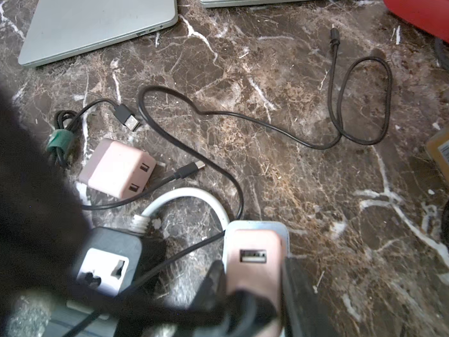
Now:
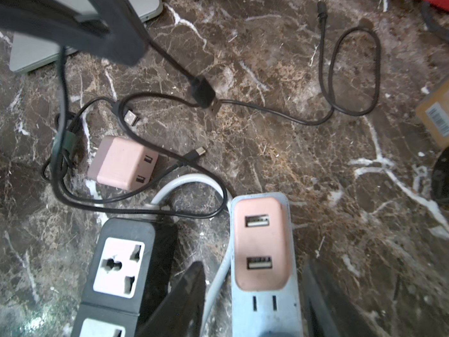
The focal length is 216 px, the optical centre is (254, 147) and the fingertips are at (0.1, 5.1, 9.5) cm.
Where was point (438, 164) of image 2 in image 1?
out of view
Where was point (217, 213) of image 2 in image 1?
[210, 233]
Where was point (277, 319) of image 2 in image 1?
out of view
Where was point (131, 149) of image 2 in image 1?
[128, 155]
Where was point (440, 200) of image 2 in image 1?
out of view
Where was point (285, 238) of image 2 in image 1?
[282, 280]
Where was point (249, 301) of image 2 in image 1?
out of view
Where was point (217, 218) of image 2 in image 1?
[210, 239]
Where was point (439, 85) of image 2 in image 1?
out of view
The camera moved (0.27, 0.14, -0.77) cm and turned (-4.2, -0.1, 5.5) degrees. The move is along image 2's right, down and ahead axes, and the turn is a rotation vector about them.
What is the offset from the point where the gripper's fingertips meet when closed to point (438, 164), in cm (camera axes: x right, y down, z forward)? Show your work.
Match in image 1: out of view, so can't triangulate
Depth ≈ 16.4 cm
Right of the camera = (x - centre x) × depth / focal length = (438 - 254) × 16.4 / 216 = 14.0 cm
Down from the camera = (y - centre y) × depth / focal length = (164 - 147) × 16.4 / 216 = 1.3 cm
Offset = (right, down, depth) - fingertips = (14.0, 1.3, 16.4) - (0.1, 5.1, 9.5) = (13.9, -3.8, 6.9) cm
Between the fingers? no
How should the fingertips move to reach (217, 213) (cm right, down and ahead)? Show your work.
Match in image 1: (210, 233)
Lens distortion: small
With the camera's turn undone = (210, 233) rotated by (4.2, 0.1, -5.5) degrees = (219, 219)
Shift in y = 219 - 213 = 6 px, too small to triangulate
Depth ≈ 18.7 cm
Right of the camera ≈ -3.3 cm
Down from the camera ≈ 5.4 cm
Offset = (right, down, depth) - fingertips = (-3.3, 5.4, 18.7) - (0.1, 5.1, 9.5) = (-3.4, 0.3, 9.2) cm
Between the fingers? no
